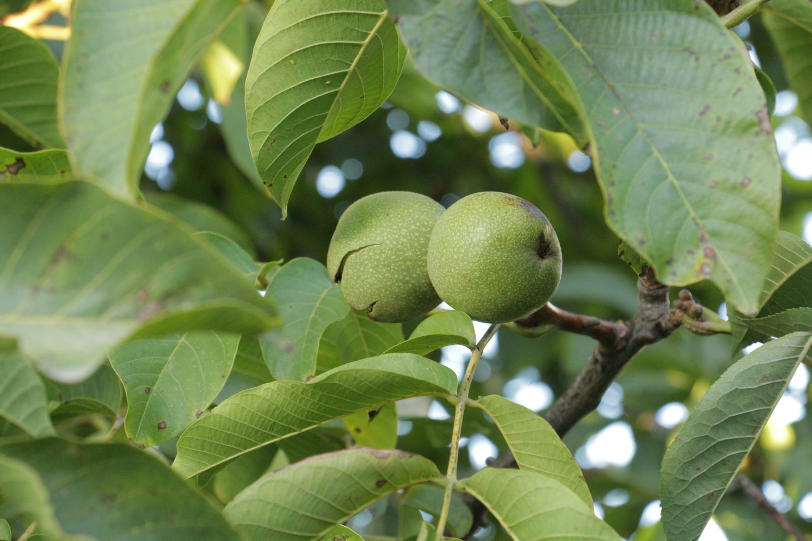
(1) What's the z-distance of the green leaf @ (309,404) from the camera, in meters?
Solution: 0.34
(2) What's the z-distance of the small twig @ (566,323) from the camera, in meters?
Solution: 0.42
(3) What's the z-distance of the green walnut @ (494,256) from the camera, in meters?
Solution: 0.37
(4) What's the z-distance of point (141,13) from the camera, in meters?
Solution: 0.28
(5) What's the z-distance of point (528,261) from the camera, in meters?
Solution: 0.37
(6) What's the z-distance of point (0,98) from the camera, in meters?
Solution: 0.44
